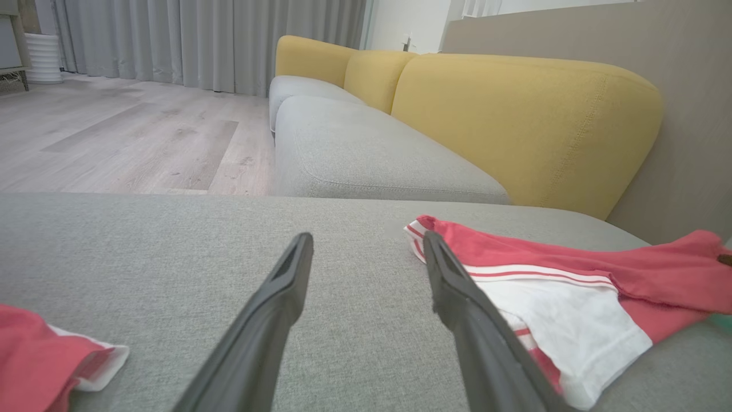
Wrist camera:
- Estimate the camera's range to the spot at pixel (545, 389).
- around 54 mm
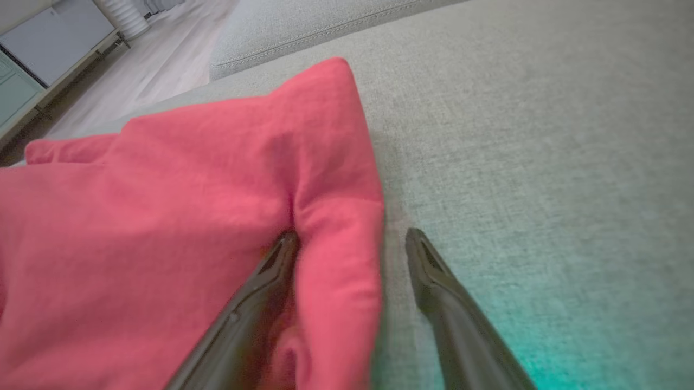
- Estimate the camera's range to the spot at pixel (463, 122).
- around 123 mm
